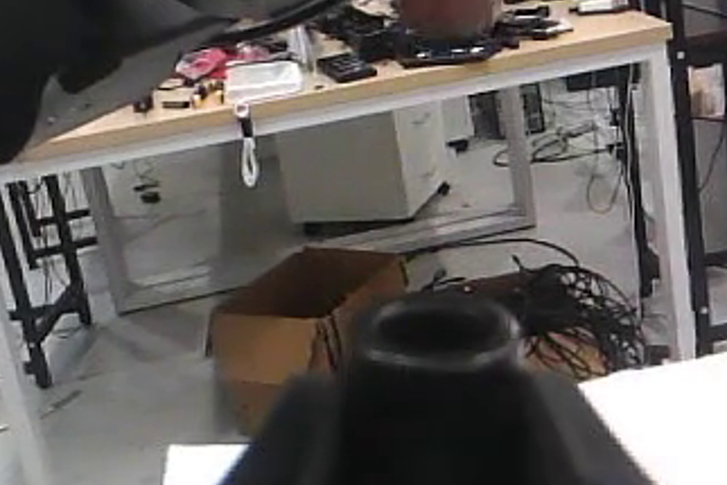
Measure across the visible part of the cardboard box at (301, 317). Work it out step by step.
True size ≈ 45.7 cm
Endpoints: (221, 382), (381, 253)
Size in pixels = √((381 − 221)² + (382 − 253)²) = 206 px
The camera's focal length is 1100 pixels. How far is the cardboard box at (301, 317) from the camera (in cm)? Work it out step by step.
Distance = focal length × true size / size in pixels = 1100 × 45.7 / 206 = 244.0 cm
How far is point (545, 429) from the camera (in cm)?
10.2
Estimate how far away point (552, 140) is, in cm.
365.7
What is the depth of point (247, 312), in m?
2.366
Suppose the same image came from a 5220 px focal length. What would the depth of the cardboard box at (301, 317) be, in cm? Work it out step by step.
Distance = focal length × true size / size in pixels = 5220 × 45.7 / 206 = 1158.0 cm
